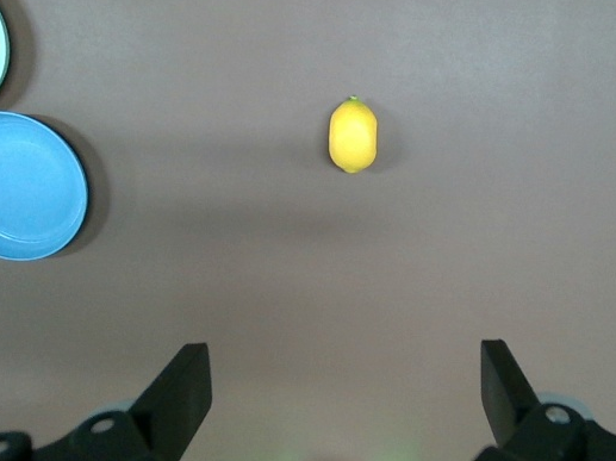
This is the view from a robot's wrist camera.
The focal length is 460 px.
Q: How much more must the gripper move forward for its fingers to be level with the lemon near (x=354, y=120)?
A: 0.377 m more.
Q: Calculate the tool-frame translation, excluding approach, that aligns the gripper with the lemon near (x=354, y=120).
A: You'd move 0.012 m to the left and 0.084 m up.
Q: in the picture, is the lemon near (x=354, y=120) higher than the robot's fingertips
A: Yes.
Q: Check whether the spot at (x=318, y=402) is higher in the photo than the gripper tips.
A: No.
